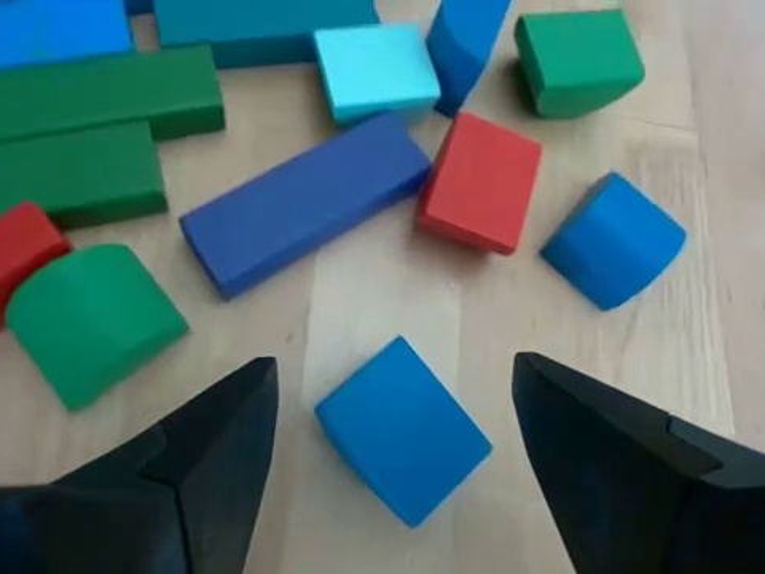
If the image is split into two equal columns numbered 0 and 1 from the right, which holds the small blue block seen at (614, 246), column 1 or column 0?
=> Column 0.
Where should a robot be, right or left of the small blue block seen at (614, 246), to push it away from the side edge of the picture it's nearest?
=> Right.
